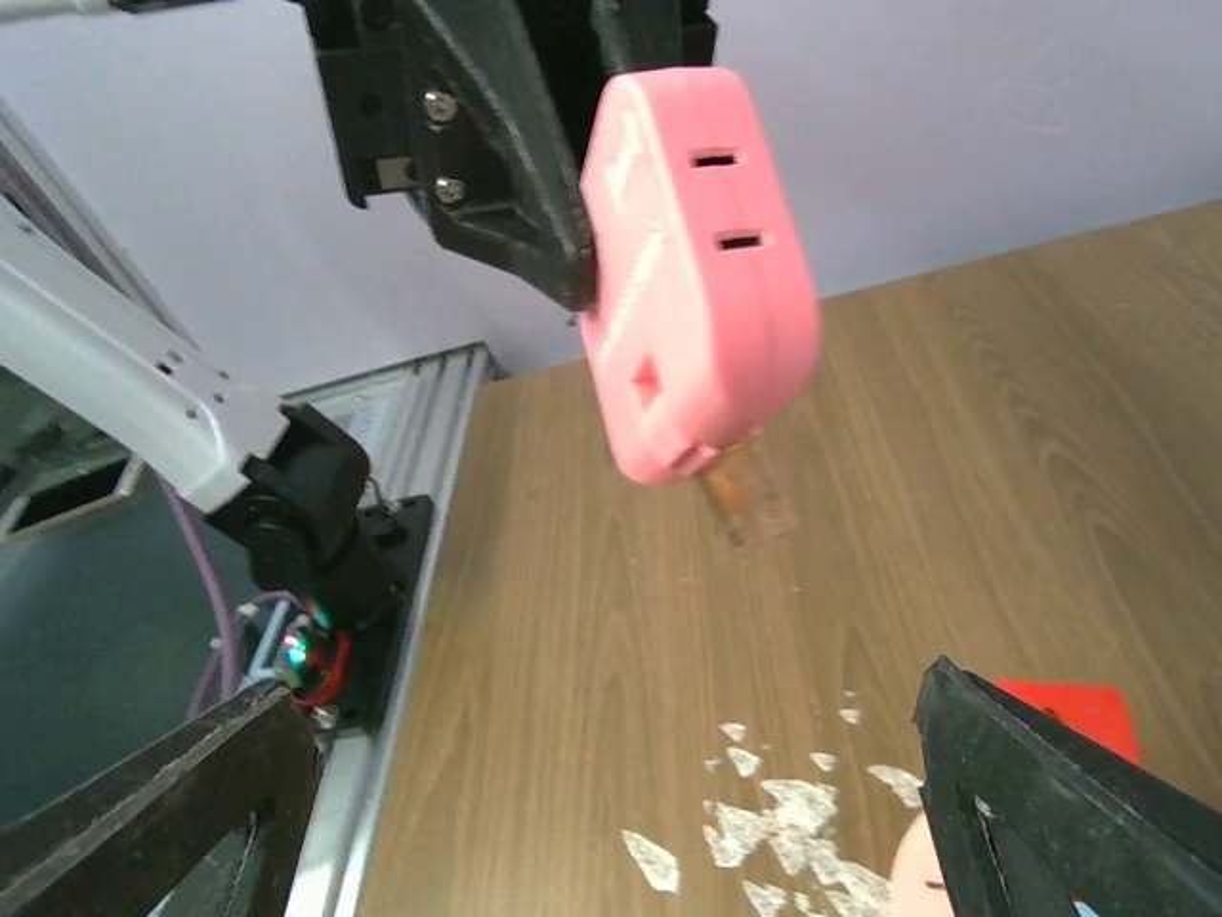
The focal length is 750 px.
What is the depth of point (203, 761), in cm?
7.0
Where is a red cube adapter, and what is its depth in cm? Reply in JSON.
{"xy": [701, 323], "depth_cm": 9.7}
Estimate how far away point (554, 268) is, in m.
0.143
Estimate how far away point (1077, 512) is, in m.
0.413
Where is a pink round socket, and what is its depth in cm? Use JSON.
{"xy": [919, 879], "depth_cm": 28.3}
